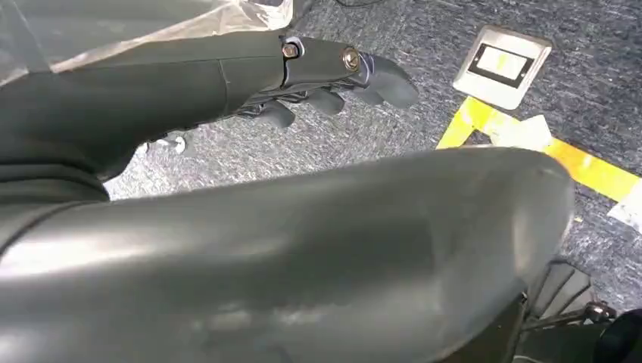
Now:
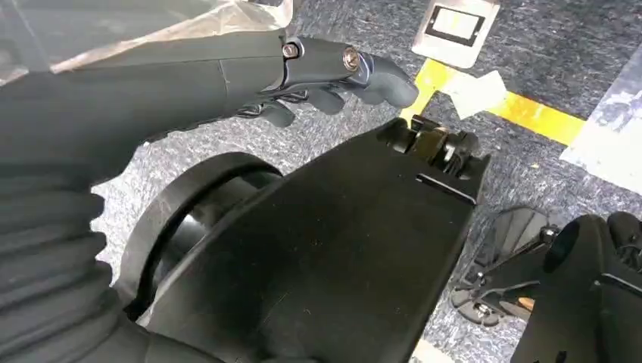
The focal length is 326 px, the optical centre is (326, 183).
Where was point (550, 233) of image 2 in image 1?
[598, 310]
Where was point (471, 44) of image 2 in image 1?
[516, 85]
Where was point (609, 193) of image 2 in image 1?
out of view
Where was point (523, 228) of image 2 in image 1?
[561, 284]
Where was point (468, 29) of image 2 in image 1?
[514, 70]
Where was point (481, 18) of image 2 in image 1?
[530, 60]
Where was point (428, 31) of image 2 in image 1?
[471, 68]
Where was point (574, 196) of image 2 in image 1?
[621, 257]
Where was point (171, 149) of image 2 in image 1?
[201, 160]
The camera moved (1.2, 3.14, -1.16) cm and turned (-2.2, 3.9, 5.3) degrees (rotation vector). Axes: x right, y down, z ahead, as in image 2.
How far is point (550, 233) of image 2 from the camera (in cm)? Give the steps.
In image 1: (598, 310)
Lens distortion: small
Corrected for the turn = (598, 310) rotated by (2.2, -3.9, -5.3) degrees = (568, 267)
Shift in y = 267 - 233 = 34 px
Pixels from centre = 267 - 183 = 84 px
Depth = (focal length * move down - pixels from centre * move ahead) / shift = (326 * 3.14 - 84 * (-1.16)) / 34 = (1023.64 - (-97.44)) / 34 = 1121.08 / 34 = 33.0 cm
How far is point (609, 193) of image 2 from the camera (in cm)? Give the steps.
In image 1: out of view, so can't triangulate
Depth ≈ 51.0 cm
